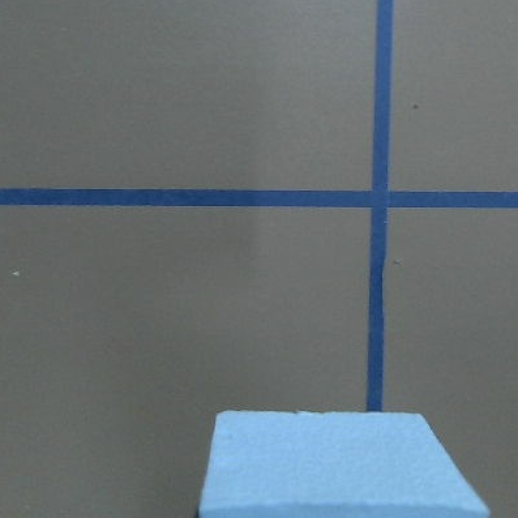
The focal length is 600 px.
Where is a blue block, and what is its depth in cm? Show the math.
Location: (347, 465)
Endpoints: (209, 464), (453, 464)
Span in pixels = 453 - 209 = 244 px
Physical span ≈ 4.4 cm
Depth = focal length × physical span / span in pixels = 600 × 4.4 / 244 = 10.8 cm
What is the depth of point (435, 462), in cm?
11.0
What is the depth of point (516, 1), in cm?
37.3
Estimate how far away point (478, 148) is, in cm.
36.9
